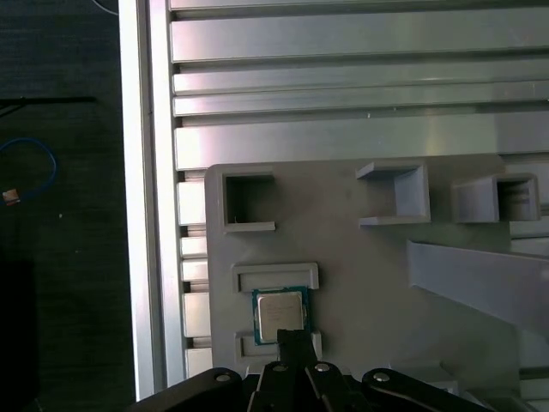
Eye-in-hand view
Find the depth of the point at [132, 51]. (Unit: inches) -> 9.7 in
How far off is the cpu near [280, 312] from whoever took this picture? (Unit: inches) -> 8.8 in
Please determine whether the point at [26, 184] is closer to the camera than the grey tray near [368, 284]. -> no
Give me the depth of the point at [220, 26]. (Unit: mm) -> 249 mm
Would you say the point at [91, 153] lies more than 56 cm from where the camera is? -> yes
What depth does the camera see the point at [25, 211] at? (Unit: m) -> 1.090 m
